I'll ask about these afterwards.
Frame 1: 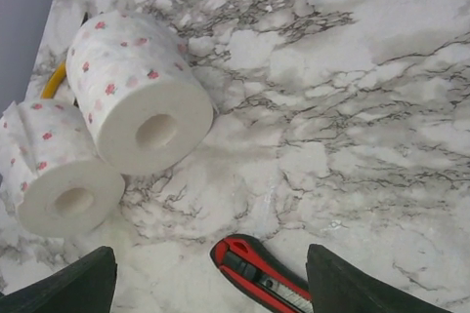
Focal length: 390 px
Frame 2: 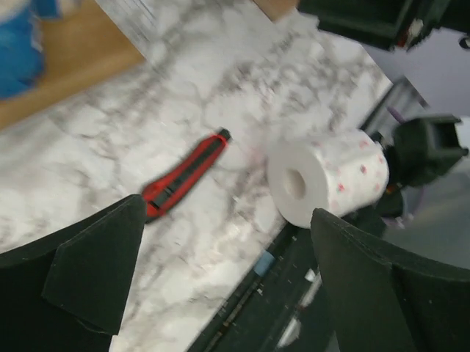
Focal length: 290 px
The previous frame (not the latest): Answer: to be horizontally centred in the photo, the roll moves right.
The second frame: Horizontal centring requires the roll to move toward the left.
